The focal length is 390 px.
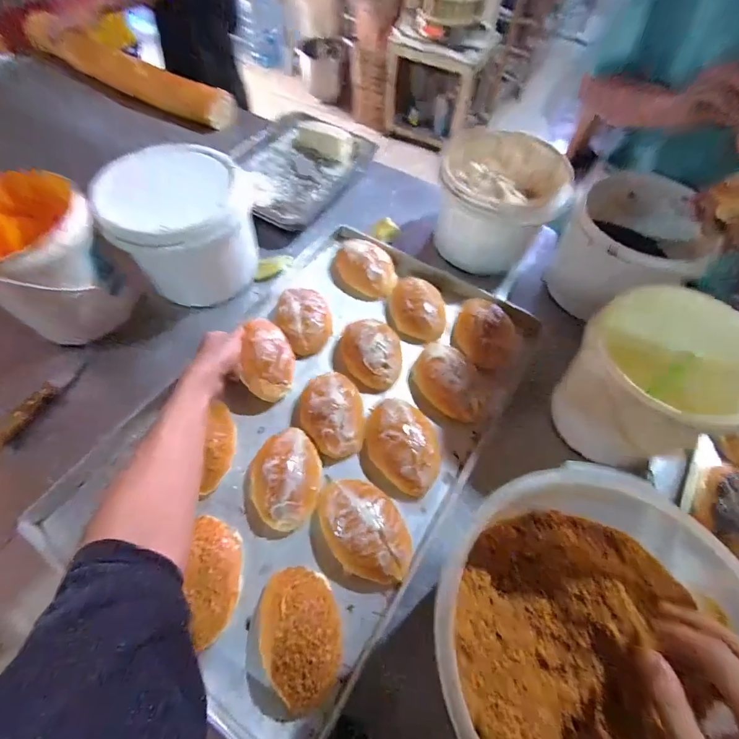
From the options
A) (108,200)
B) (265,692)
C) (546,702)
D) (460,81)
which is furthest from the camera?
(460,81)

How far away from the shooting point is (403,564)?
1.590 feet

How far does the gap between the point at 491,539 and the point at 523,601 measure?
0.200 feet

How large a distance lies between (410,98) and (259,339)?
2352mm

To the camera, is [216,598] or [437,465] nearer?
[216,598]

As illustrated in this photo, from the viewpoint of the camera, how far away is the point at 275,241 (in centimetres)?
80.6

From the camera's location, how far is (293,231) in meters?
0.81

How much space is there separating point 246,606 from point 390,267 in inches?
23.07

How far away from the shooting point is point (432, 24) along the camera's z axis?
209.9 cm

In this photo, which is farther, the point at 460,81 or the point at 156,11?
the point at 460,81

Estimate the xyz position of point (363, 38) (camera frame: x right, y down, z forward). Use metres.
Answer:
(-0.036, -1.844, 2.197)

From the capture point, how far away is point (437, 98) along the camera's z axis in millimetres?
2238

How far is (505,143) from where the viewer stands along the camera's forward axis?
2.490 feet

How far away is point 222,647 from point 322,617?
0.475ft

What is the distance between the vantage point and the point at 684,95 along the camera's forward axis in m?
0.62

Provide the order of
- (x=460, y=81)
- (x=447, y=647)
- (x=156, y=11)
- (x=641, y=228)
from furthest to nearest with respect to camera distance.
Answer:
1. (x=460, y=81)
2. (x=156, y=11)
3. (x=641, y=228)
4. (x=447, y=647)

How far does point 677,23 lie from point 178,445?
3.033 ft

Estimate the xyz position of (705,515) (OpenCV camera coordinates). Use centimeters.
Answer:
(44.4, 19.4, 52.2)

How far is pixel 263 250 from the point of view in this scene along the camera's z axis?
2.624 feet

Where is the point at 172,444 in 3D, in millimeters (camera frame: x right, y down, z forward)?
(-196, 74, 393)

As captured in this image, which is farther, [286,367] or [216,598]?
[286,367]

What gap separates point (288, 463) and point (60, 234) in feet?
1.49

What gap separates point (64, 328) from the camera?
610 mm
